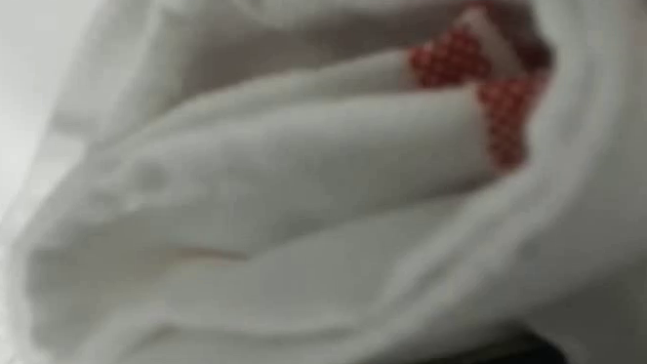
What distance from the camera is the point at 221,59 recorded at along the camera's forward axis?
140 millimetres

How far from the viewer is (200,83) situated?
140 millimetres

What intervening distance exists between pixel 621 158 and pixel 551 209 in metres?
0.01

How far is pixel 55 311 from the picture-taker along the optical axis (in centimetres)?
14.6

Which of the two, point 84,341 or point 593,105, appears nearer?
point 593,105

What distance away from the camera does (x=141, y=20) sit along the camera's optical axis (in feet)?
0.46

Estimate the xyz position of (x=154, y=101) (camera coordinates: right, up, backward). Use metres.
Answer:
(-0.032, 0.015, -0.141)

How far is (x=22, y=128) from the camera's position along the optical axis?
15.6 centimetres

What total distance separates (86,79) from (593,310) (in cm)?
10.7

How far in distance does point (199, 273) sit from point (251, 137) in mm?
29

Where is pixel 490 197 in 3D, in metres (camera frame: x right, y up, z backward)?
(0.029, -0.003, -0.124)

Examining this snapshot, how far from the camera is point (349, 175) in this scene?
12.8 cm

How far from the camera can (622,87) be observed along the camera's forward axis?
0.388ft

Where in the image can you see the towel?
(361,156)

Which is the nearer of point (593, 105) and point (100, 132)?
point (593, 105)

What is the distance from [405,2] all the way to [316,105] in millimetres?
25

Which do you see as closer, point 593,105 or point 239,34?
point 593,105

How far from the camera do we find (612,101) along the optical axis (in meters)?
0.12
